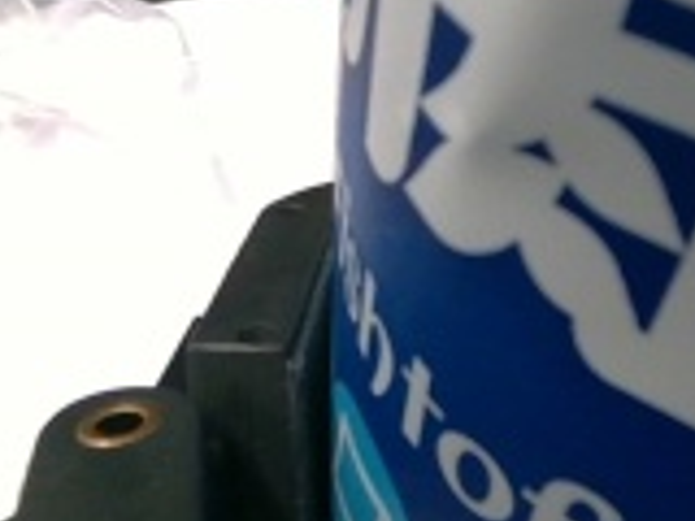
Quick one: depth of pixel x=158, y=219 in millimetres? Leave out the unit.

433

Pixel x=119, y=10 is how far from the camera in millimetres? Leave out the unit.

428

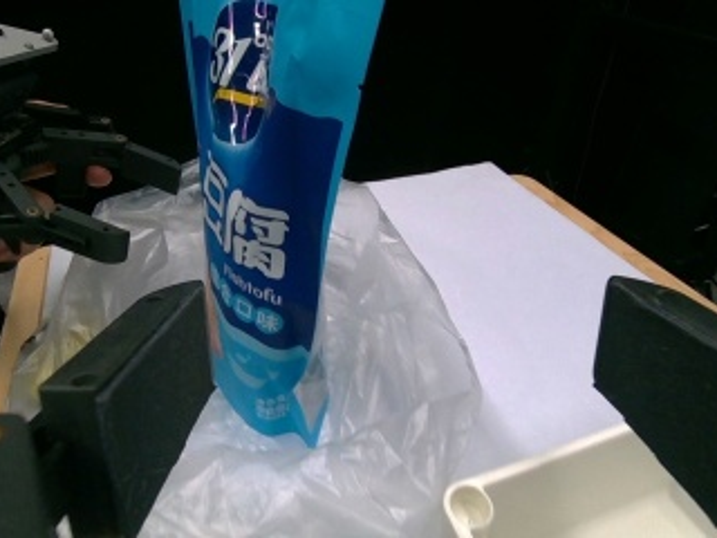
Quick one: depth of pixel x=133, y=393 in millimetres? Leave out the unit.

66

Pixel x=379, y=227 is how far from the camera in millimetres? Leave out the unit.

332

